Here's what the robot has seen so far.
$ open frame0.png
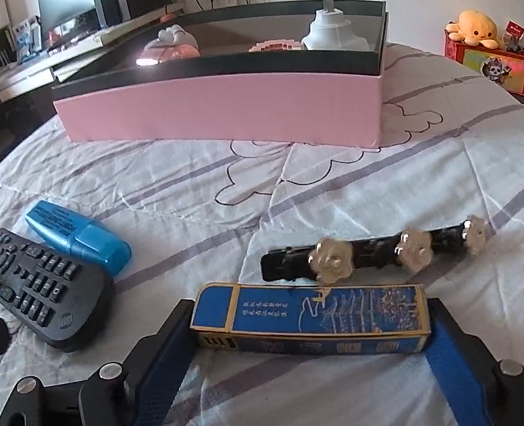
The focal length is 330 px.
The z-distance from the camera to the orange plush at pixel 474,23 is 776 mm.
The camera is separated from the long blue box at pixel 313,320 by 97 mm.
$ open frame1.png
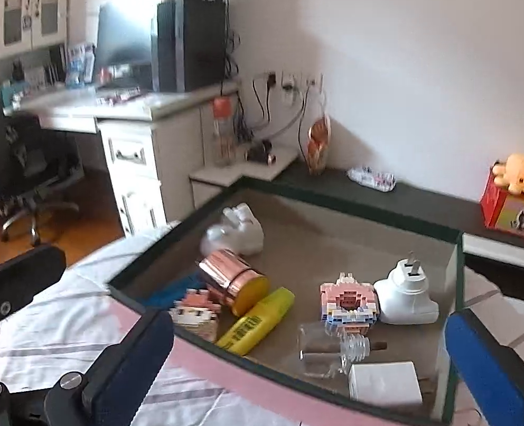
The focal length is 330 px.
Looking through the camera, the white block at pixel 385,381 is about 202 mm away.
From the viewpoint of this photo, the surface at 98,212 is 1806 mm away.
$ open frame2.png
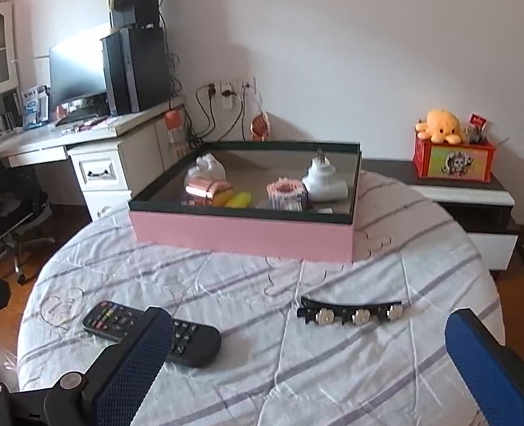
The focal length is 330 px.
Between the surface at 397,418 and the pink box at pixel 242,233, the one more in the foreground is the surface at 397,418.
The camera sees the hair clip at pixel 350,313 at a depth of 261 mm.
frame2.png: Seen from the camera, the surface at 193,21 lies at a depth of 1339 mm.
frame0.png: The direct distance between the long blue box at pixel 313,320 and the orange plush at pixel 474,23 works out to 1166 mm.
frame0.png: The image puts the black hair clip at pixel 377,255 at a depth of 113 mm.
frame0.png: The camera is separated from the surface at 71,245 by 147 mm.
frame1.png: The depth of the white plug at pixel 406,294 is 252 mm.
